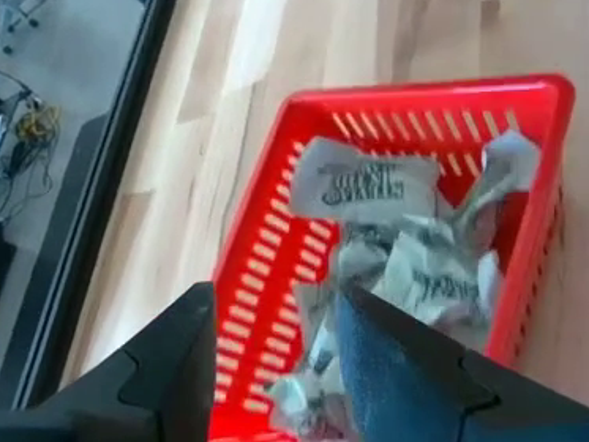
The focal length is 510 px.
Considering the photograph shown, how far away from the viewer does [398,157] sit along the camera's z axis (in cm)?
21.6

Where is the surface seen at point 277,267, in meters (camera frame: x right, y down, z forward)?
(-0.008, 0.020, 0.227)

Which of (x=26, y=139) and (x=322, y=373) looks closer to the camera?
(x=322, y=373)

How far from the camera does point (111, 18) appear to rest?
2776 mm

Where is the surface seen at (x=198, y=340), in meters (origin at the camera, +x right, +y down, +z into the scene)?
(-0.015, 0.018, 0.078)

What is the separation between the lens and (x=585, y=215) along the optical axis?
0.195 metres

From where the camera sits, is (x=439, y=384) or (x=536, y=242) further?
(x=536, y=242)

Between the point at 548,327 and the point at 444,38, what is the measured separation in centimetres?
14.8

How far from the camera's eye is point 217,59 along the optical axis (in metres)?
0.380

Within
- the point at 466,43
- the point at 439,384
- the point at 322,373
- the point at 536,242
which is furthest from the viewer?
the point at 466,43

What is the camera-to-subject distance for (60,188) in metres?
2.348

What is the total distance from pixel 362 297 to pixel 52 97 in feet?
10.474

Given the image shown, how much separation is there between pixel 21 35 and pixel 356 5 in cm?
423.7

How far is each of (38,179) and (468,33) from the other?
269.9 cm

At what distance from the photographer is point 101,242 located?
0.376 meters

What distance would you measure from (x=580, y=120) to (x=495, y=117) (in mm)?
52

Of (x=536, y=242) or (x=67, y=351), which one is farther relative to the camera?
(x=67, y=351)

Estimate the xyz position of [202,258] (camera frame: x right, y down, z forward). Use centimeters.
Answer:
(-5.6, 2.2, 30.4)

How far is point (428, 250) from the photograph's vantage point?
194 millimetres

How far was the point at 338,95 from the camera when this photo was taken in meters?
0.208

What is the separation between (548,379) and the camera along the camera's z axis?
0.181 meters

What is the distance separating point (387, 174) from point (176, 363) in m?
0.161

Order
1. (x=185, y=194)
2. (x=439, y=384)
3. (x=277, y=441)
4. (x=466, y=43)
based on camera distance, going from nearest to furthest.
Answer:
1. (x=439, y=384)
2. (x=277, y=441)
3. (x=466, y=43)
4. (x=185, y=194)
